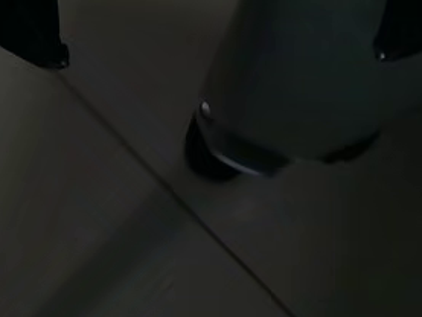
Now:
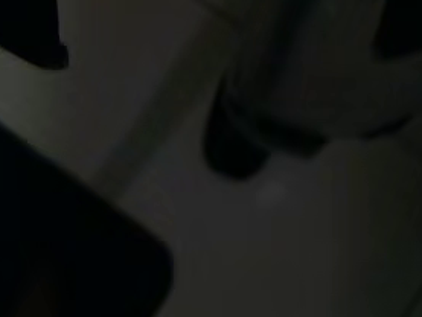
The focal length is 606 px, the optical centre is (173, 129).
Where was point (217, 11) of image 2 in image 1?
[167, 185]
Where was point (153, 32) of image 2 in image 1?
[98, 190]
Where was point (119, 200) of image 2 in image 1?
out of view
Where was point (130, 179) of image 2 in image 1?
out of view
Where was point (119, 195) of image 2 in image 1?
out of view
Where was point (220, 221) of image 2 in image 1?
out of view
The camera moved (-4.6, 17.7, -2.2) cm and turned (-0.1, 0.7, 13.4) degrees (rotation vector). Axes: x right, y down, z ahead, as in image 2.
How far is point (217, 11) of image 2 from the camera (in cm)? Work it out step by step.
Match in image 1: (167, 185)
Lens distortion: small
Without the rotation = (167, 185) rotated by (0.1, -0.7, -13.4) degrees = (173, 185)
Parallax in y = 185 - 11 = 174 px
Pixels from centre = 185 - 129 = 56 px
Depth = (focal length * move down - pixels from centre * move ahead) / parallax = (606 * 17.7 - 56 * (-2.2)) / 174 = (10726.2 - (-123.2)) / 174 = 10849.4 / 174 = 62.4 cm
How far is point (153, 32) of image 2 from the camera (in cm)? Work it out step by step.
Match in image 1: (98, 190)
Lens distortion: small
Without the rotation = (98, 190) rotated by (0.1, -0.7, -13.4) degrees = (107, 206)
Parallax in y = 206 - 32 = 174 px
Pixels from centre = 206 - 129 = 77 px
Depth = (focal length * move down - pixels from centre * move ahead) / parallax = (606 * 17.7 - 77 * (-2.2)) / 174 = (10726.2 - (-169.4)) / 174 = 10895.6 / 174 = 62.6 cm
